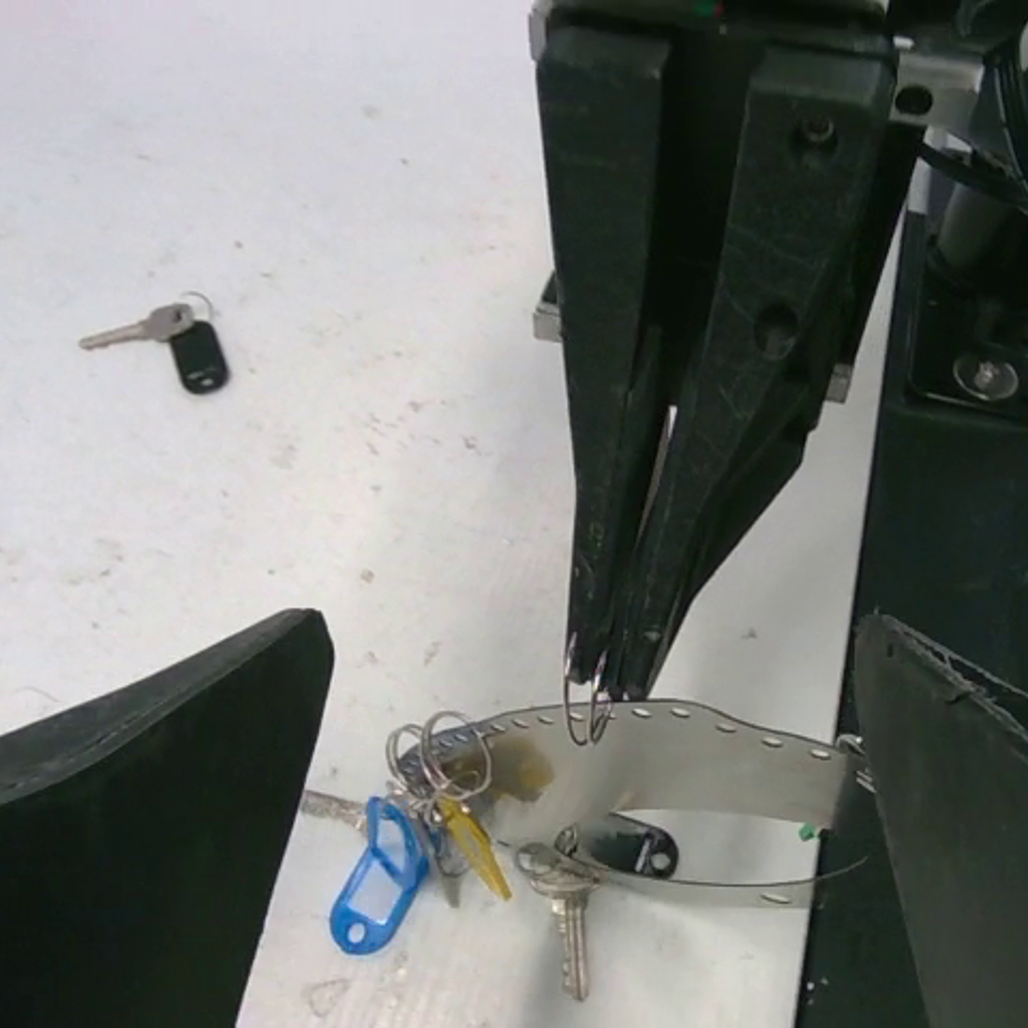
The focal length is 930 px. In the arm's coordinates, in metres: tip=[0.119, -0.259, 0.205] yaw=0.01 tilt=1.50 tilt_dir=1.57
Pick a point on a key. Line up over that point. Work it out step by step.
Key: at (174, 315)
Going straight down, the gripper lands at: (583, 775)
Error right in the image ≈ -0.207 m
Error up in the image ≈ 0.271 m
Image right, in the arm's axes = (cos(yaw), sin(yaw)) = (cos(0.01), sin(0.01)) = (1.000, 0.010)
Image up, in the arm's axes = (-sin(yaw), cos(yaw)) = (-0.010, 1.000)
Move = error right * image right + error up * image up = -0.207 * (1.000, 0.010) + 0.271 * (-0.010, 1.000) = (-0.210, 0.269) m
Goal = tip + move = (0.119, -0.259) + (-0.210, 0.269) = (-0.091, 0.010) m
Distance to move = sqrt((-0.210)^2 + 0.269^2) = 0.341 m
Lined up before the move (within 0.02 m)? 0.341 >= 0.02, so no
